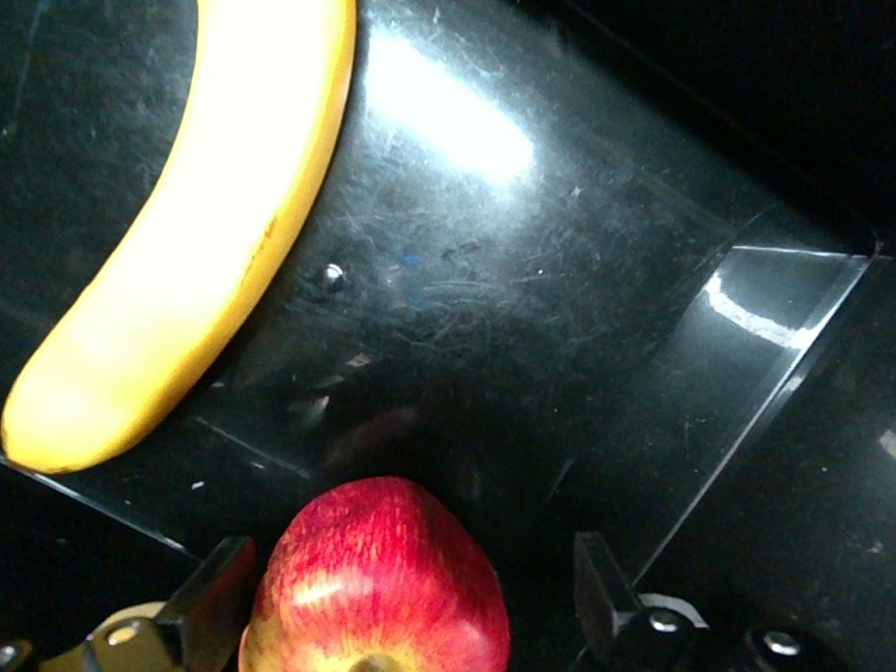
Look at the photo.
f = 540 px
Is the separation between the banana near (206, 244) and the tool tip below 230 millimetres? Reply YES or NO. YES
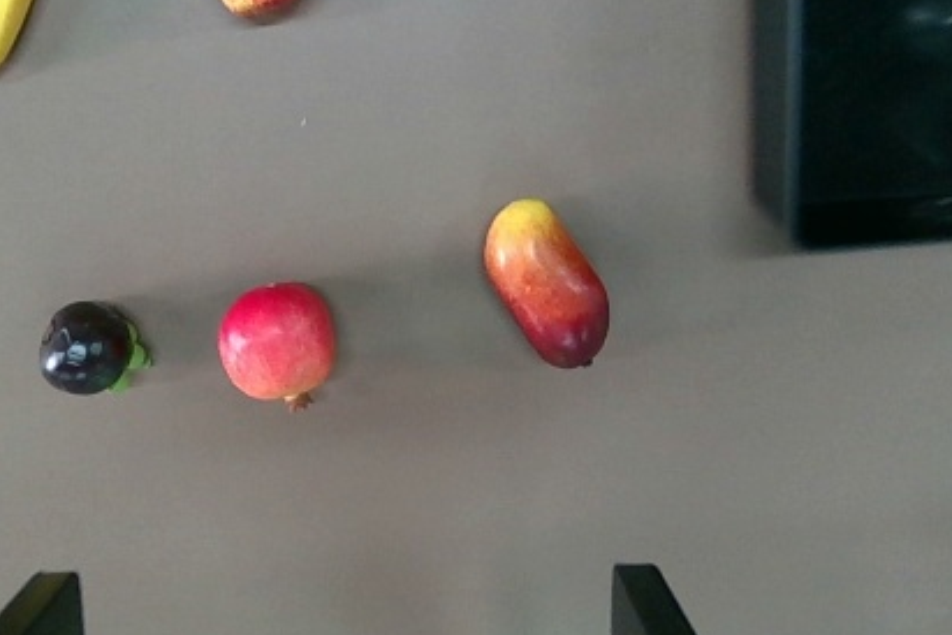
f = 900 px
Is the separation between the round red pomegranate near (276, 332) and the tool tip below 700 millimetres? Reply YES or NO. YES
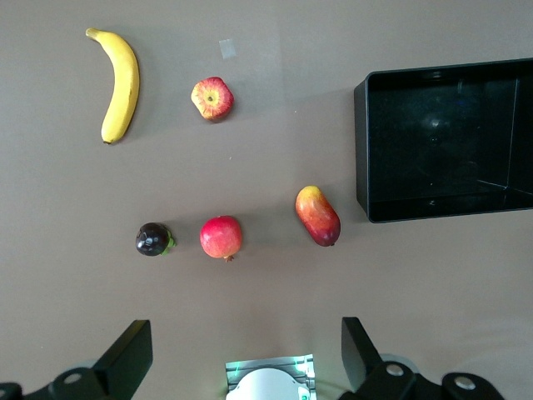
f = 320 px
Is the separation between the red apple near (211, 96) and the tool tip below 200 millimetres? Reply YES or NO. NO
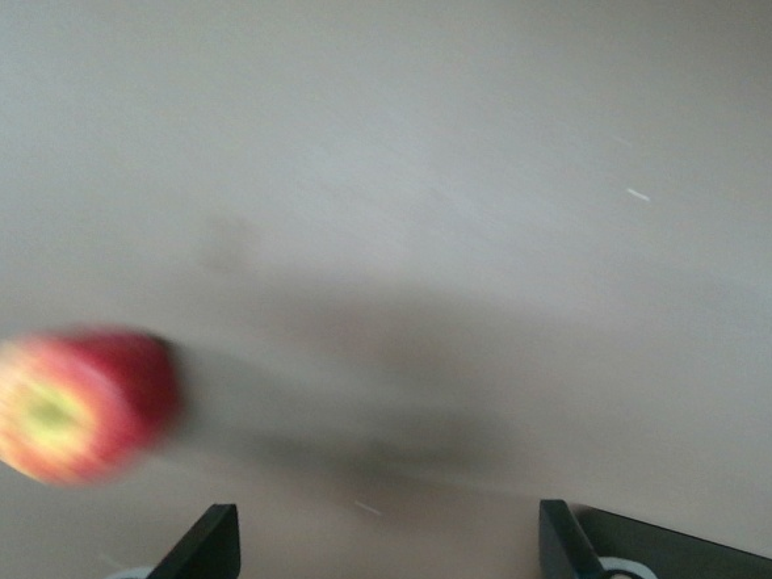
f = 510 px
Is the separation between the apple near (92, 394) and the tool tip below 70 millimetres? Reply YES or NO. NO
